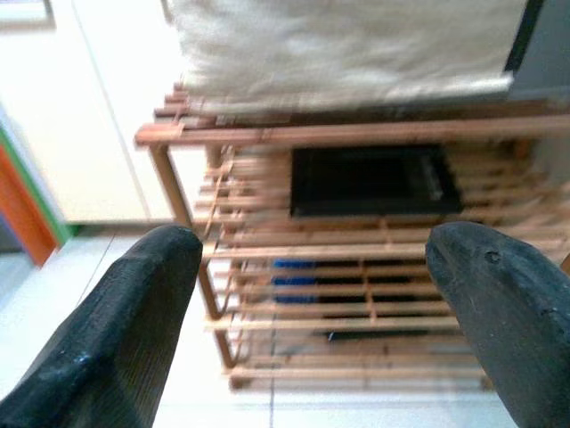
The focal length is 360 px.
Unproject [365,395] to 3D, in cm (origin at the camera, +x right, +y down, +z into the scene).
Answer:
(18.2, 42.3, 81.8)

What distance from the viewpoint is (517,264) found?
69 mm

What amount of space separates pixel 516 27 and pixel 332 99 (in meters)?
0.182

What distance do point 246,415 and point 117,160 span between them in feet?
2.450

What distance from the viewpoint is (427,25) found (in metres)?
0.333

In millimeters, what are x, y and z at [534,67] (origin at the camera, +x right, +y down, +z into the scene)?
(255, -145, 368)

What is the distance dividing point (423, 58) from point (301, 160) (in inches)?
13.56

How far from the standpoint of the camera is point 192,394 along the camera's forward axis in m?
0.816

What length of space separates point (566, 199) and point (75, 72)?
3.407ft

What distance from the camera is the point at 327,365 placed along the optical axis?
86.3cm

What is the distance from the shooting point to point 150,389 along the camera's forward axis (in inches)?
2.78

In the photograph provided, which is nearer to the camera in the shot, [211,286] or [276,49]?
[276,49]

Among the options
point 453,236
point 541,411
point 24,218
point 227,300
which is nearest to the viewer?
point 541,411

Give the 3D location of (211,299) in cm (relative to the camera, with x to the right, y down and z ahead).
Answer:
(-14.0, 17.0, 68.3)

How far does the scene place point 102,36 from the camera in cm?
81.1

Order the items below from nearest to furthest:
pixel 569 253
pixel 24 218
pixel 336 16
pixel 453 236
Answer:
pixel 453 236 < pixel 336 16 < pixel 569 253 < pixel 24 218

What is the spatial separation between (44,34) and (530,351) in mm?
1036

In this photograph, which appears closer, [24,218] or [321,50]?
[321,50]

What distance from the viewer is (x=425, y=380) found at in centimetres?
84.2

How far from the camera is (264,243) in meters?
0.574

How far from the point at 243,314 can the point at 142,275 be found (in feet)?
2.326

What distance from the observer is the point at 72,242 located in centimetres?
117.7
